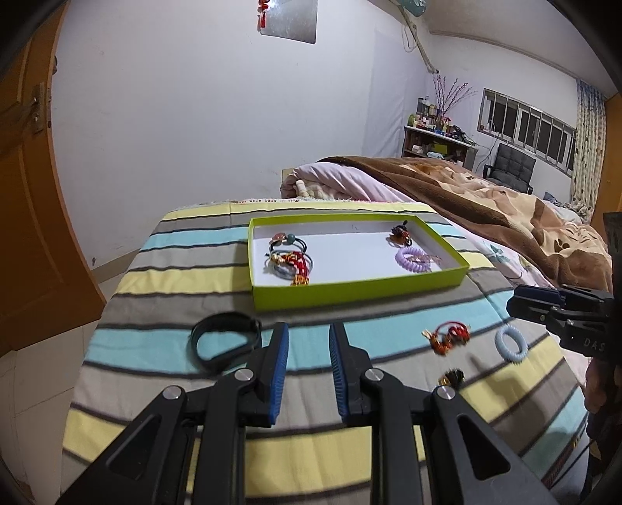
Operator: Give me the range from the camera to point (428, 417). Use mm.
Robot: 60 mm
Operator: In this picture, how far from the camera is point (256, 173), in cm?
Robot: 131 cm
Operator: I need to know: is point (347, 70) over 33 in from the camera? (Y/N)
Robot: Y
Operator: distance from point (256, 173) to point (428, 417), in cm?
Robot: 143 cm
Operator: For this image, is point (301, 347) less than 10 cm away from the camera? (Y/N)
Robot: N
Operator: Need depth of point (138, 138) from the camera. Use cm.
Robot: 78 cm
